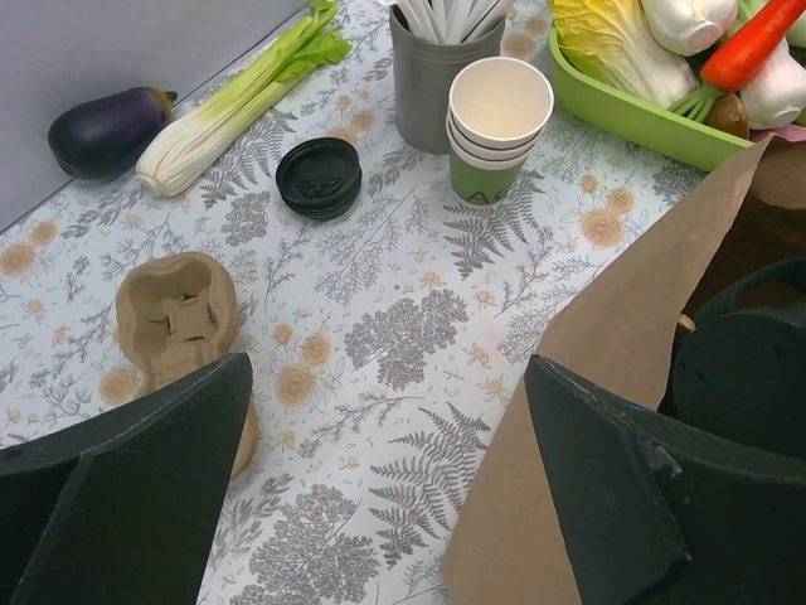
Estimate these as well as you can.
How far are the fingers' ends from the paper bag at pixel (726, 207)? Roughly is fine. Say it as you would aloud.
Seventeen centimetres.

How far are the fingers' ends from the black lid? Roughly is fine. Say it as you would aloud.
Forty-three centimetres.

